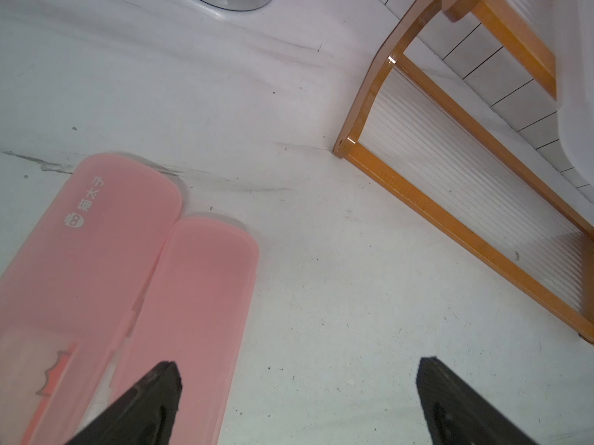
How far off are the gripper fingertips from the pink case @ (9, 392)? It measures 17.5 cm.
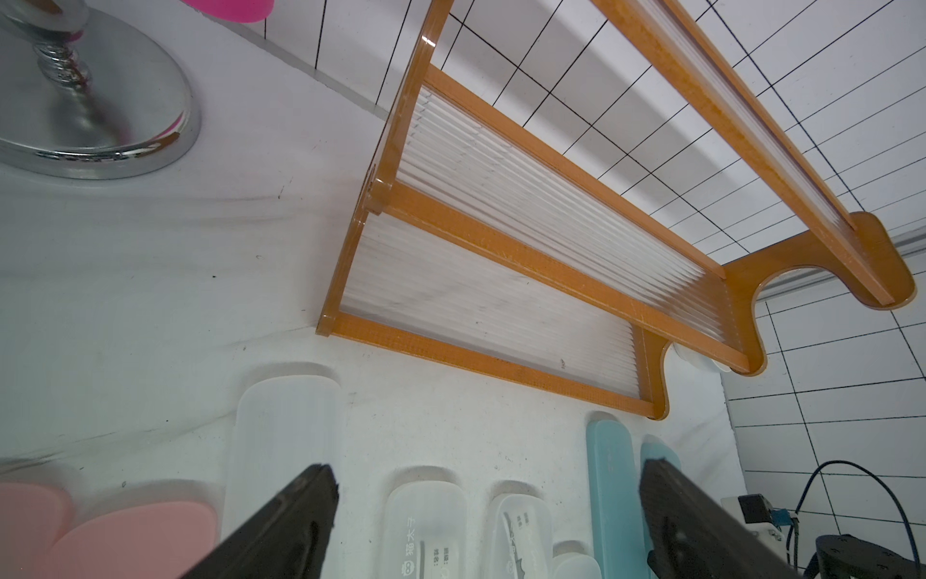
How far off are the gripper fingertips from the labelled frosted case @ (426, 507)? It measures 24.7 cm.
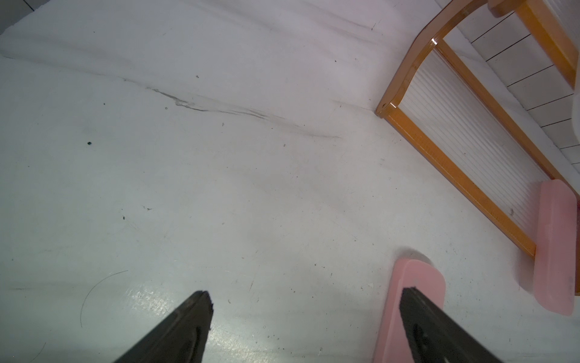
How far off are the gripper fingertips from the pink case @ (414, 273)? It measures 25.6 cm.
